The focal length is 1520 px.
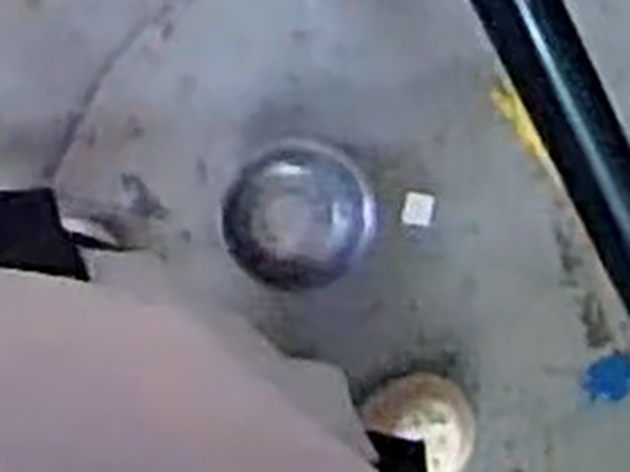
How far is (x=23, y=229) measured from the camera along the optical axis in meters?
0.638

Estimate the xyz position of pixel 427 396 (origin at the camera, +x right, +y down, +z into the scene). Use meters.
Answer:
(0.101, 0.143, 1.359)

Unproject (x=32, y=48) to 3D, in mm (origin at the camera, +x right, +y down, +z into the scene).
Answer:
(-253, -168, 1358)

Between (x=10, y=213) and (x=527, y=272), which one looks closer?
(x=10, y=213)

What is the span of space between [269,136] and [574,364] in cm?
36.4

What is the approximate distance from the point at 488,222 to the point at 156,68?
342mm

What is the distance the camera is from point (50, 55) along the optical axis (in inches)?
53.74

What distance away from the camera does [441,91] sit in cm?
142.0

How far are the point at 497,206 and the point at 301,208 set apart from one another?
0.621 feet

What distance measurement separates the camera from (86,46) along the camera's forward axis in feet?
4.517

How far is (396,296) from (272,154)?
0.177 metres

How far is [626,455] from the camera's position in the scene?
146.0 cm

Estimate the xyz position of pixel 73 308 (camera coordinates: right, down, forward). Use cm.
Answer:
(-7.6, 2.3, 47.8)

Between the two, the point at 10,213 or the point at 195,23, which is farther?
the point at 195,23

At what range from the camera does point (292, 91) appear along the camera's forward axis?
1.421 m

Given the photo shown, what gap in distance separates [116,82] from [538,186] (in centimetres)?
40.6

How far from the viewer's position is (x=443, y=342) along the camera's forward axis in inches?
56.20

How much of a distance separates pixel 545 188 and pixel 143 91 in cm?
38.6

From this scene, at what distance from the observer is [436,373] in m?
1.404

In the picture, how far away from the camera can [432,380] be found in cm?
135.8
